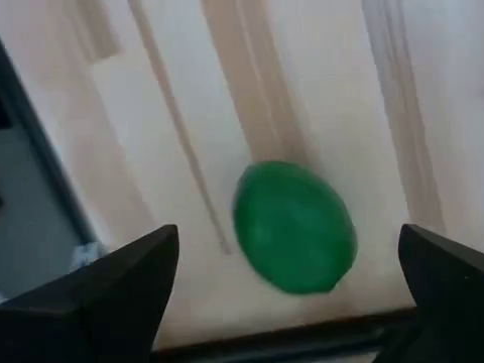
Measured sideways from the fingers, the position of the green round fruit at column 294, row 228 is 1.0 centimeters to the right.
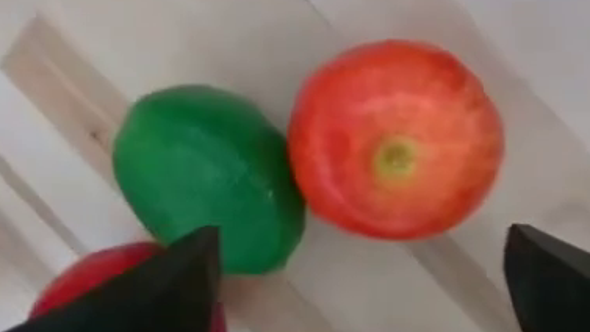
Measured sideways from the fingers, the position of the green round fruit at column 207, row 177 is 4.8 centimeters to the left.
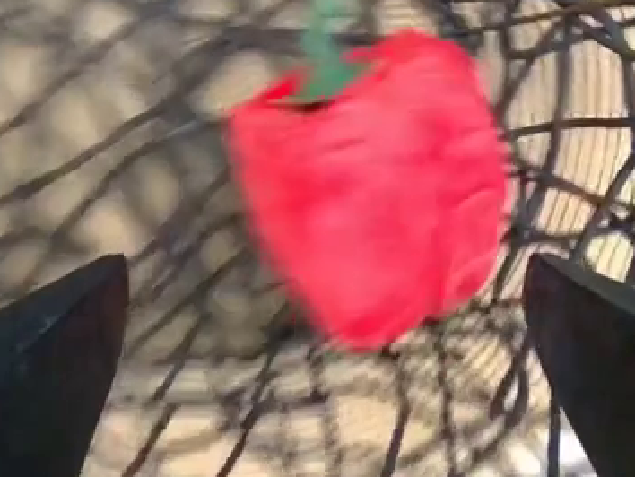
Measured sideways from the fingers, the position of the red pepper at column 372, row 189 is 1.7 centimeters to the right.
